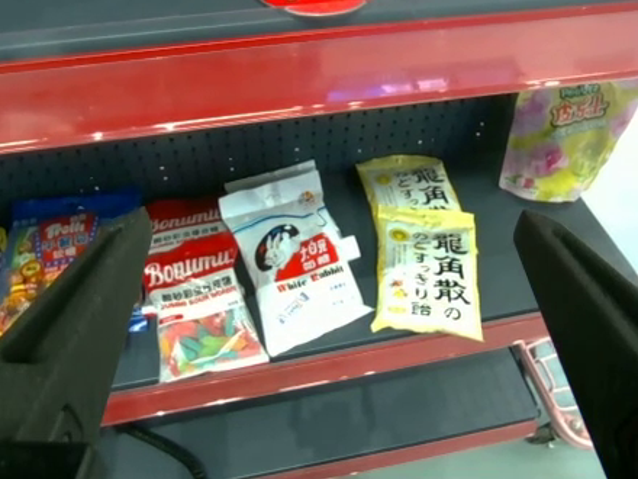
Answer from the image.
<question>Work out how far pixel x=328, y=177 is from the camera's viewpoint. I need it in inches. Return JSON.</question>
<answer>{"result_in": 28.8}</answer>
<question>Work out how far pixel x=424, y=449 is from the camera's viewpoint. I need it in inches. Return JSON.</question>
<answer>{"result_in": 35.7}</answer>
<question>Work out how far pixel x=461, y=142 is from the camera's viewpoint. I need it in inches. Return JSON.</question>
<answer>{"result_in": 30.0}</answer>
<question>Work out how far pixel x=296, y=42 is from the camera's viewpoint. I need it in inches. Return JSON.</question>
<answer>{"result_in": 9.1}</answer>
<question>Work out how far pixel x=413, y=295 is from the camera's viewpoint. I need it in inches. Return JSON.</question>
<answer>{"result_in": 23.5}</answer>
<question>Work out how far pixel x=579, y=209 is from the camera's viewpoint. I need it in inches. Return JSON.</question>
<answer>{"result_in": 29.0}</answer>
